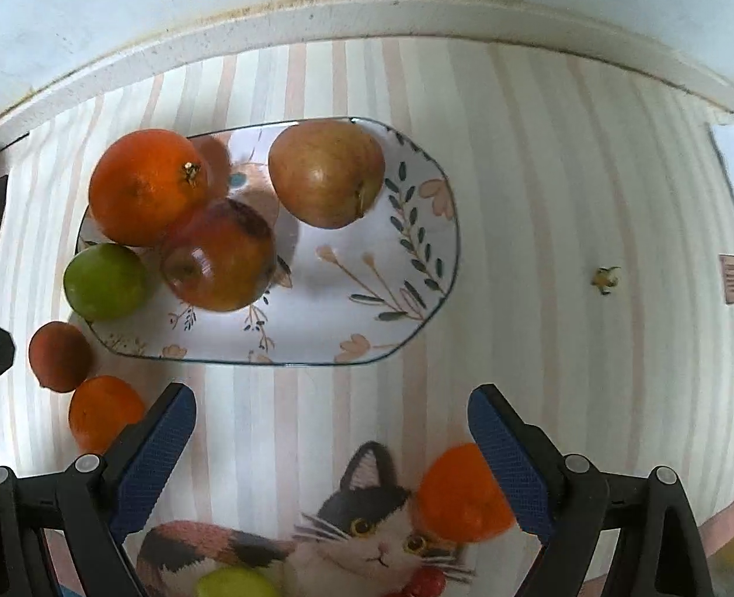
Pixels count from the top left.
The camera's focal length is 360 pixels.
the large orange at (146, 186) distance from lens = 16.8 centimeters
the paler apple at (326, 171) z distance from camera = 17.5 centimeters
more remote of the floral plate at (408, 264) and the red apple at (219, 255) = the floral plate
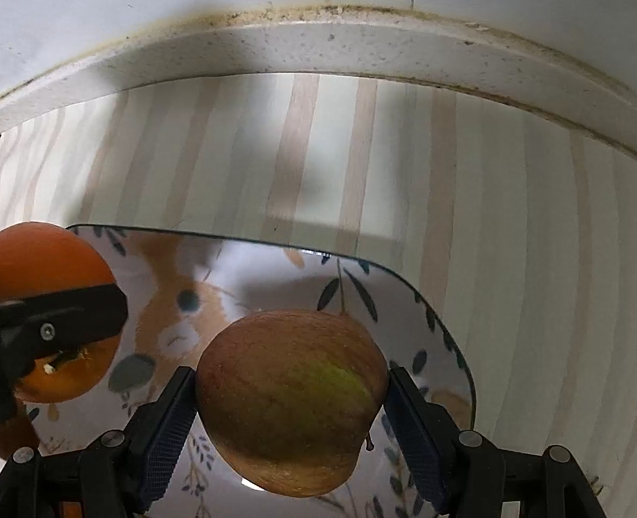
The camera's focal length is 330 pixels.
the orange at (38, 265) distance from lens = 8.8 centimeters
the white speckled back ledge at (346, 51) z distance from camera = 16.1 centimeters
more remote of the spot at (138, 396) and the red-green apple at (290, 402) = the spot at (138, 396)
